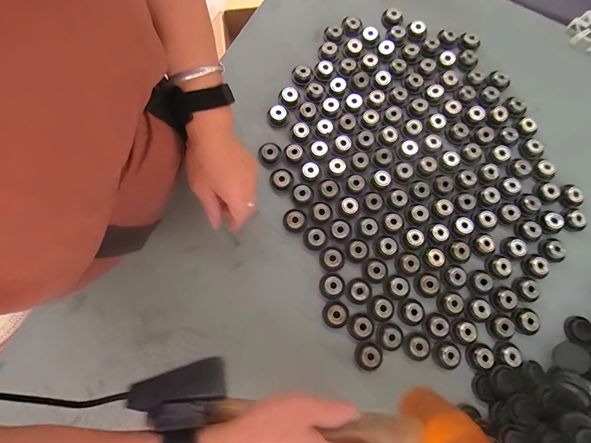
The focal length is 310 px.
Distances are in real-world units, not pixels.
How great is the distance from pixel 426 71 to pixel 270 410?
487mm

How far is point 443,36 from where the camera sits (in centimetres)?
48.4

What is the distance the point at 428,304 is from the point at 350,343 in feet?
0.358

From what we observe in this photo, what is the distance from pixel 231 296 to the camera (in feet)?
1.246

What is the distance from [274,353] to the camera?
0.370 metres

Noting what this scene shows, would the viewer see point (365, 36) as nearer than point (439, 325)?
No

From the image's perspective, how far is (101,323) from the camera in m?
0.371

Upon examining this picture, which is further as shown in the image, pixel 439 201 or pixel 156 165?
pixel 439 201

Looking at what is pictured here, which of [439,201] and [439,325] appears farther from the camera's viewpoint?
[439,201]

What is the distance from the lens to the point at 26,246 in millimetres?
177

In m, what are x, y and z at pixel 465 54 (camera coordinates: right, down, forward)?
(0.260, -0.255, 0.477)

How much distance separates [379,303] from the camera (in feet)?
1.264

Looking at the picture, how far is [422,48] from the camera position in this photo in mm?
484

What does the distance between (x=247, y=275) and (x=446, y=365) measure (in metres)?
0.263

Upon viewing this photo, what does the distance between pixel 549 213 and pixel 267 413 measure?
0.434m

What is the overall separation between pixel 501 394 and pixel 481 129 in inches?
13.49

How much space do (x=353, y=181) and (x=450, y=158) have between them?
0.466 feet

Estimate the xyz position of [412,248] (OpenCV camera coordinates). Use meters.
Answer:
(0.152, 0.035, 0.405)

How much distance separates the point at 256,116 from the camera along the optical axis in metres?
0.453

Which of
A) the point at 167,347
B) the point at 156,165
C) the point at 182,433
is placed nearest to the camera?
the point at 182,433

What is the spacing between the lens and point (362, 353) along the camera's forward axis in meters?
0.373

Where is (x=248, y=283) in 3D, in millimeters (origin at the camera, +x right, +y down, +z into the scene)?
(-58, 76, 382)

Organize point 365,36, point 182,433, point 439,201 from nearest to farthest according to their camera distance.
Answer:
point 182,433 → point 439,201 → point 365,36
